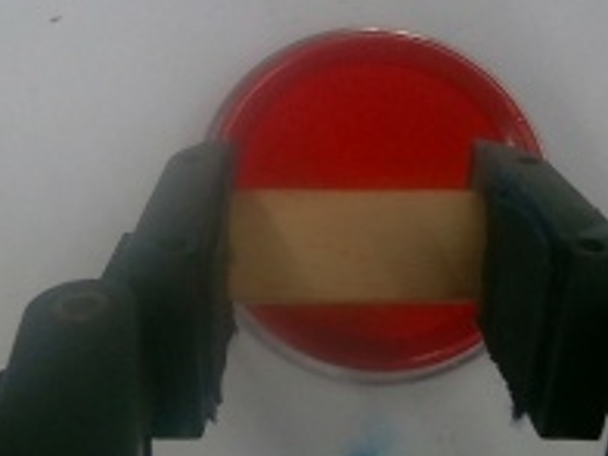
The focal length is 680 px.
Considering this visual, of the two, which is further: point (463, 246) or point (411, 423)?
point (411, 423)

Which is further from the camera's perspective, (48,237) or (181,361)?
(48,237)

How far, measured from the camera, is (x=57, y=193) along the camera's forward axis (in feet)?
0.515

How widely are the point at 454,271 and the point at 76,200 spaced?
0.098 metres

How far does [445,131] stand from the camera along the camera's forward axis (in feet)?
0.497

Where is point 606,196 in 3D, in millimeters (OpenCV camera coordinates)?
(73, -8, 164)

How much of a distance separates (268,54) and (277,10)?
0.039 ft

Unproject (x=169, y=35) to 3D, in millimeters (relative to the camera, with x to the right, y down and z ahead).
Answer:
(-34, -48, 164)

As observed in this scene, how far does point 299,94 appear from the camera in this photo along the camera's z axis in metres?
0.150

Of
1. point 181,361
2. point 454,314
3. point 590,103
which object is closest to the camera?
point 181,361

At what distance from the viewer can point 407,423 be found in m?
0.153

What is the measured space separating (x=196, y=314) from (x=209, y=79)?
0.329ft

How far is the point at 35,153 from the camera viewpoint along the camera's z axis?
158 millimetres

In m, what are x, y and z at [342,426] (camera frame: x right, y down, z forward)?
(0.009, 0.044, 0.153)

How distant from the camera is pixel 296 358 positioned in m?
0.154

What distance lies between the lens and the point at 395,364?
142 mm

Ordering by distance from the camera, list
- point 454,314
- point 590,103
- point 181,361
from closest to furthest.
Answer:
point 181,361 < point 454,314 < point 590,103

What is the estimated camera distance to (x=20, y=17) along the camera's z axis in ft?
0.535

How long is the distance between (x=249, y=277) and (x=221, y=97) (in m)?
0.080

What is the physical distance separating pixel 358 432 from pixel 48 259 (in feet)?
0.264

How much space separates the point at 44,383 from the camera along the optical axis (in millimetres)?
60

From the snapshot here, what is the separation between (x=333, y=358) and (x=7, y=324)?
0.242 ft

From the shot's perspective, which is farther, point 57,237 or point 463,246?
point 57,237
